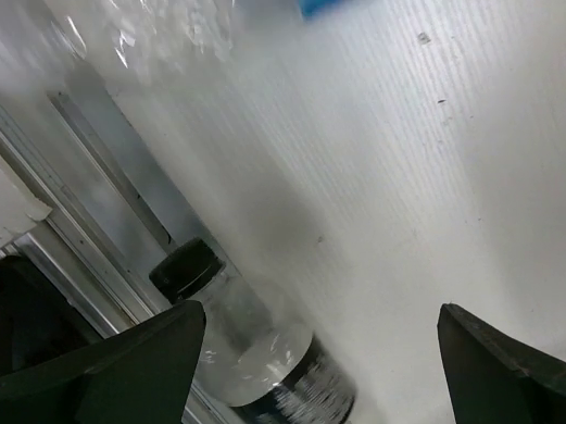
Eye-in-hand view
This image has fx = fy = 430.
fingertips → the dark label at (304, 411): 9.2 cm
